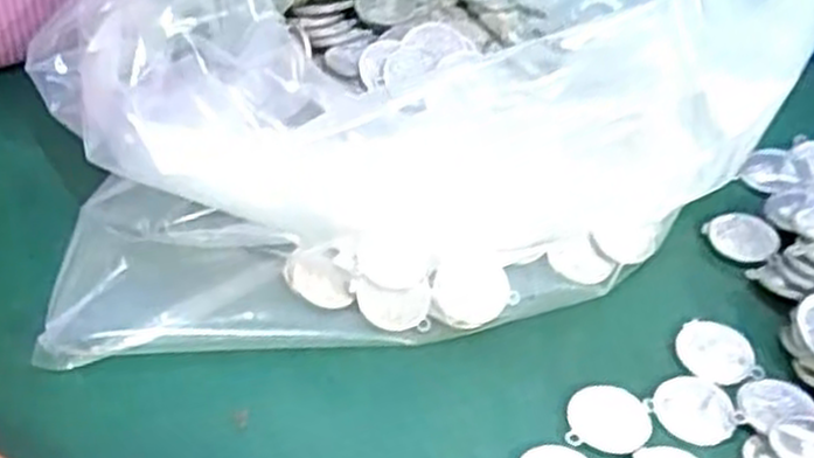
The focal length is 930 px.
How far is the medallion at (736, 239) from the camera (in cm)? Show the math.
Edges: (703, 235), (779, 236)
True size ≈ 3.2 cm
Size in the image = √((779 − 703)² + (236 − 235)²) = 76 px
Distance from the camera = focal length × true size ÷ size in the image = 930 × 3.2 ÷ 76 = 39.2 cm
